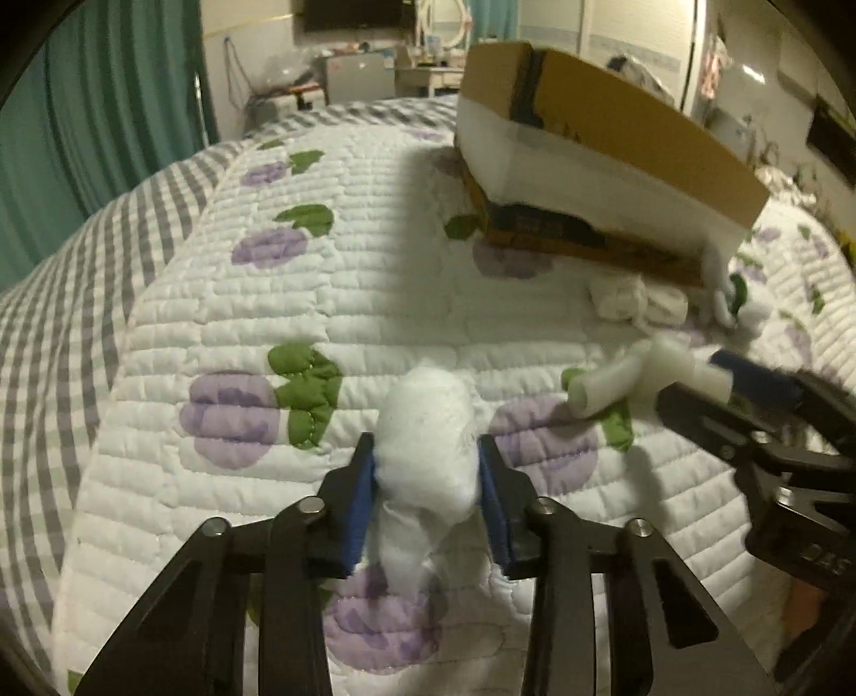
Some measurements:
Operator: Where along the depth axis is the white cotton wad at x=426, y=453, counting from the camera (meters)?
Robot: approximately 0.094 m
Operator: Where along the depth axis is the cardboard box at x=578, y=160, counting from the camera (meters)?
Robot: approximately 0.121 m
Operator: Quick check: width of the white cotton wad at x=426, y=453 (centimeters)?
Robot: approximately 3.1 cm
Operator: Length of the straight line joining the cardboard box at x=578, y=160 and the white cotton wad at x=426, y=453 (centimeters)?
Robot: approximately 14.2 cm
